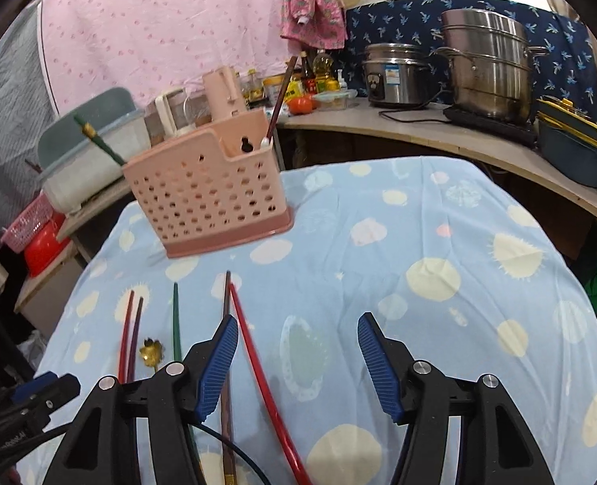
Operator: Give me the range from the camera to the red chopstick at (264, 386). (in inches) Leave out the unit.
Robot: 6.1
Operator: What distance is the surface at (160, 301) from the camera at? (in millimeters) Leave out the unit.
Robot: 249
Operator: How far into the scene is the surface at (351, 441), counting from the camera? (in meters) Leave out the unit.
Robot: 0.114
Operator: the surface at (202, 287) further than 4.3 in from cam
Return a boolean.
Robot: True
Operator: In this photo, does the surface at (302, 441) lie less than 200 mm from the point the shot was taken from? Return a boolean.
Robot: True
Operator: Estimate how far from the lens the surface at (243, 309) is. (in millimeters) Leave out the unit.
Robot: 218
